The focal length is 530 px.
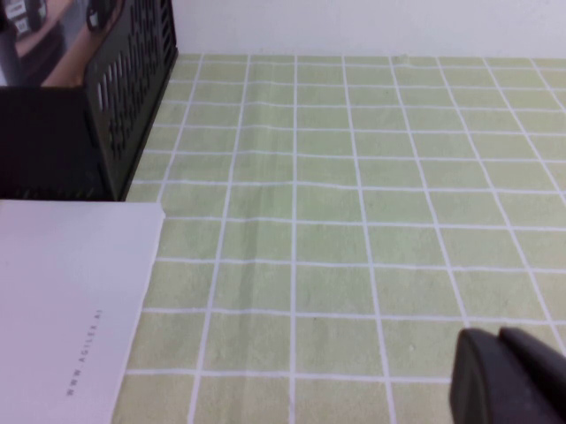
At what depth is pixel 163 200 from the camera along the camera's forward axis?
371 mm

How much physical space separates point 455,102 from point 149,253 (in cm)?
30.7

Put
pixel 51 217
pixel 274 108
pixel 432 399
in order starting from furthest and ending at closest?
pixel 274 108, pixel 51 217, pixel 432 399

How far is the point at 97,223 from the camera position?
343 mm

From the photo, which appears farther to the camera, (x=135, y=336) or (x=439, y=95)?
(x=439, y=95)

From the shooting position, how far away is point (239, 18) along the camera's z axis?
1.696 feet

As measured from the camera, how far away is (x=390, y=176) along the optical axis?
1.305ft

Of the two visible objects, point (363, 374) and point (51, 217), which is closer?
point (363, 374)

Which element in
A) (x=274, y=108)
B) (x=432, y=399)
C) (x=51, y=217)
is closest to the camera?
(x=432, y=399)

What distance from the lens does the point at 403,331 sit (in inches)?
11.62

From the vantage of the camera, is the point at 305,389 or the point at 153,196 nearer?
the point at 305,389

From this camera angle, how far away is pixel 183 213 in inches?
14.26

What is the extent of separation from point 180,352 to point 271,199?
134mm

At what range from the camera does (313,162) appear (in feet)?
1.341

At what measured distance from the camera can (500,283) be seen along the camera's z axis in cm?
32.3

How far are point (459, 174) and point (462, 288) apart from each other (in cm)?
11.4

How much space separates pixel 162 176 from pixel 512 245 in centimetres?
24.5

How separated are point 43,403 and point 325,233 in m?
0.189

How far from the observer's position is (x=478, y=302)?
1.024ft

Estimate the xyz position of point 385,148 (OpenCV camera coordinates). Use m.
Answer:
(0.087, -0.055, 0.424)

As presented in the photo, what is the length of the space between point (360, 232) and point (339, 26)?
260 mm

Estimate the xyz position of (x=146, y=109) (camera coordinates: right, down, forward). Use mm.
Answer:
(-102, -87, 424)

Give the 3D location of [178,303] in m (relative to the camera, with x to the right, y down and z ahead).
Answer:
(-0.055, 0.049, 0.305)
